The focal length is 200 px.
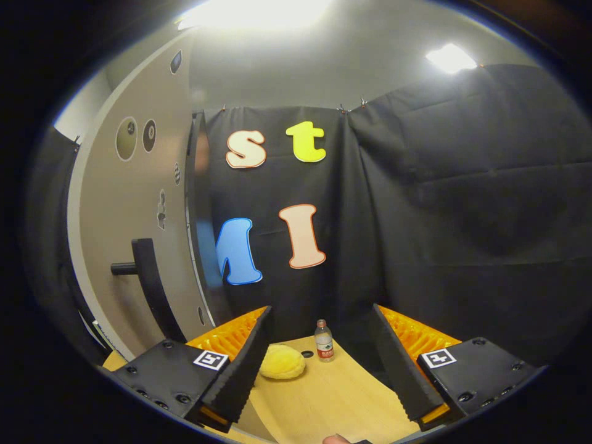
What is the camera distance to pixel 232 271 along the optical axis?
75.2 cm

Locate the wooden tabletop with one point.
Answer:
(326,401)

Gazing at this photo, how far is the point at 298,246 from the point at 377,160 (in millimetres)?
543

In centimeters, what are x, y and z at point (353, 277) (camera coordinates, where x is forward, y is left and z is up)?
(80.1, -24.0, -27.2)

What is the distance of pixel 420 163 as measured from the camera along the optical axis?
61.0 cm

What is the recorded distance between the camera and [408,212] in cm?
67.2

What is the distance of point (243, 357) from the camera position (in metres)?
0.074

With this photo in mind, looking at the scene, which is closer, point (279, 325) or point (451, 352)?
point (451, 352)

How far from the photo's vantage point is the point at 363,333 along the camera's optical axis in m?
0.764

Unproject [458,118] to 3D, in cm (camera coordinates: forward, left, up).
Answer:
(42.9, -53.0, 42.8)

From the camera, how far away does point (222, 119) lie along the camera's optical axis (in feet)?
2.698

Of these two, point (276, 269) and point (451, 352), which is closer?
point (451, 352)

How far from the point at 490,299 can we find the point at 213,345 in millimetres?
742

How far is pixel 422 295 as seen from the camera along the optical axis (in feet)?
1.972

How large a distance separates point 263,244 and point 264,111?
29.06 inches

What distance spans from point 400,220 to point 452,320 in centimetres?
49.7

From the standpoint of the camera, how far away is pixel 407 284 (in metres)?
0.666

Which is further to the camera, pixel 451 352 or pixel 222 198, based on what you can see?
pixel 222 198
